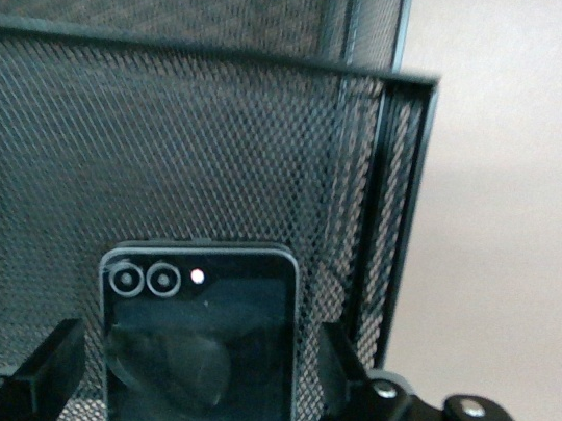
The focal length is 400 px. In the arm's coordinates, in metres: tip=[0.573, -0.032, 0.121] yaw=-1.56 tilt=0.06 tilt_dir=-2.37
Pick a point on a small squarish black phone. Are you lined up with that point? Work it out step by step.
Small squarish black phone: at (199, 340)
Where the gripper would land: (205, 332)
Error right in the image ≈ -0.002 m
Error up in the image ≈ 0.007 m
Image right, in the arm's axes = (cos(yaw), sin(yaw)) = (cos(-1.56), sin(-1.56)) = (0.011, -1.000)
Image up, in the arm's axes = (-sin(yaw), cos(yaw)) = (1.000, 0.011)
Move = error right × image right + error up × image up = -0.002 × (0.011, -1.000) + 0.007 × (1.000, 0.011) = (0.007, 0.002) m
Goal = tip + move = (0.573, -0.032) + (0.007, 0.002) = (0.580, -0.030) m
Length of the move = √(0.007² + 0.002²) = 0.007 m
Lined up (within 0.02 m)? 0.007 < 0.02, so yes
